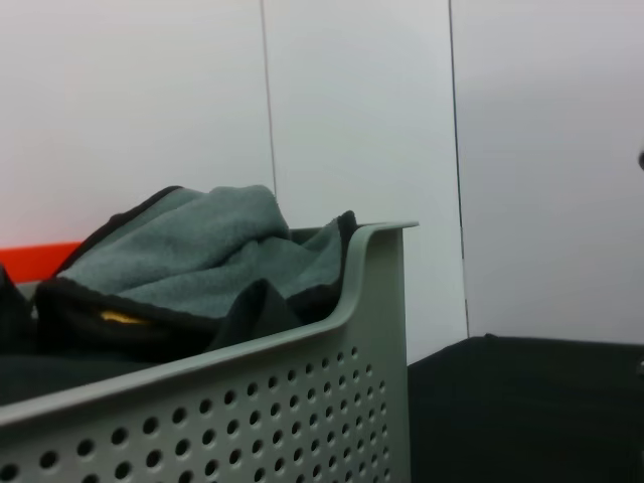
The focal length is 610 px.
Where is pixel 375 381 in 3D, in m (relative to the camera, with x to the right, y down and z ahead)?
(0.028, 0.063, 0.281)

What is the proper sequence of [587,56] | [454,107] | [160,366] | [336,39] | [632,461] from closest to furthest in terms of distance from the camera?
[160,366], [632,461], [336,39], [587,56], [454,107]

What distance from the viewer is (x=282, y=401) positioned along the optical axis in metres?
0.23

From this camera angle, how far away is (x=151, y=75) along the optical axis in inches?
19.85

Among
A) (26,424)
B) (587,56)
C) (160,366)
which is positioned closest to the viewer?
(26,424)

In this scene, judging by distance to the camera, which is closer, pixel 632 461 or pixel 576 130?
pixel 632 461

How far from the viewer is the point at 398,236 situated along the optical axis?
0.985 feet

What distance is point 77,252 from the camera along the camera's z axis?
41.7 centimetres

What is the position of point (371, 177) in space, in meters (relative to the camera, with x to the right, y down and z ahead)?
(0.068, -0.081, 0.735)

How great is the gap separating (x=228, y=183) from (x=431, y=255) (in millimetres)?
371

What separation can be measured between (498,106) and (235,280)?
0.67 metres

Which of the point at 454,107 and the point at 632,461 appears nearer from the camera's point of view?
the point at 632,461

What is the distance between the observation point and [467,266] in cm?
91.5

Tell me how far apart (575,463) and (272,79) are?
1.429 ft

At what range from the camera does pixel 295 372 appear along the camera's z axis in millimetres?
237

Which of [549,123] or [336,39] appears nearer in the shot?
[336,39]

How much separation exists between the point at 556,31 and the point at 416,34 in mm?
186

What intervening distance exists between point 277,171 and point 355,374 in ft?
1.22

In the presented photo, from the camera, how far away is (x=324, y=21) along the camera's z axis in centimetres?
67.1

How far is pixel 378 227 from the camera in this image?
272 millimetres

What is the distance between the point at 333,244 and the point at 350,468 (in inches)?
4.30

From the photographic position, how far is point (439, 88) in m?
0.86

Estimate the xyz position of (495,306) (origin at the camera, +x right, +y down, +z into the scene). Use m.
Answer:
(0.263, 0.090, 0.899)
